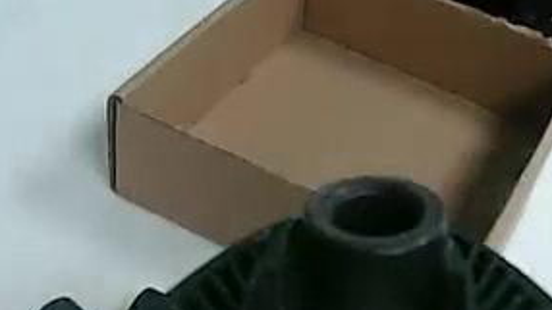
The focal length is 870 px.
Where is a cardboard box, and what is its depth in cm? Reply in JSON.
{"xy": [332, 72], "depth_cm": 43.7}
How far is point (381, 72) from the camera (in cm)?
44.4
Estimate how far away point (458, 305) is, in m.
0.12
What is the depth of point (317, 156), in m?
0.39
